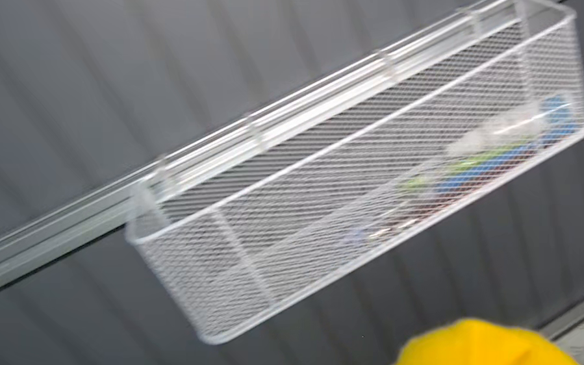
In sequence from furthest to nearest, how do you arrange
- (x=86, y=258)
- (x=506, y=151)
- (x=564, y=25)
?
(x=86, y=258) → (x=506, y=151) → (x=564, y=25)

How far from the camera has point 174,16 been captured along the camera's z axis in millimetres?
405

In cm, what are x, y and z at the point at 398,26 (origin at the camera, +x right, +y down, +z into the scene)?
(10.9, -14.8, 42.8)

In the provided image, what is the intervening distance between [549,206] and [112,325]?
1.778ft

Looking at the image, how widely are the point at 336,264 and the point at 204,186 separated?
147 mm

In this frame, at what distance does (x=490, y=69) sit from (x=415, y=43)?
11.1 centimetres

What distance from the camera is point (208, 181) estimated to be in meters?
0.440

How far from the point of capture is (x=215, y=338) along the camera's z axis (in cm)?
38.0

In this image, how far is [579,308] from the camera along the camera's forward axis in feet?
1.959

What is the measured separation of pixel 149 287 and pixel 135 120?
16.7 centimetres

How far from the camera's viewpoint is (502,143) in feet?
1.181

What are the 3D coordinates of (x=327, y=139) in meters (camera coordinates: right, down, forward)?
(0.039, -0.040, 0.439)

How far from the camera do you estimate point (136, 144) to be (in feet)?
1.455

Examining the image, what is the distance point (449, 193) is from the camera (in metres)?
0.374

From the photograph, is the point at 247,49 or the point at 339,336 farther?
the point at 339,336

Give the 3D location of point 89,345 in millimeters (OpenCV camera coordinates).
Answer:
(-200, 158, 515)

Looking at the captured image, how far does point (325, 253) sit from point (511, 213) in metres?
0.312

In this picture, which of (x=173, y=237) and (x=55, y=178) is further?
(x=55, y=178)

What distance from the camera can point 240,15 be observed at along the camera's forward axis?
410 mm

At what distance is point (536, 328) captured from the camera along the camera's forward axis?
621mm

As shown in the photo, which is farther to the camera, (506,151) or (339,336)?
(339,336)

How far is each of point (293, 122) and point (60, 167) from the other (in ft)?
0.674

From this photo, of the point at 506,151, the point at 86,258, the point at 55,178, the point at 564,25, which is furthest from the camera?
the point at 86,258
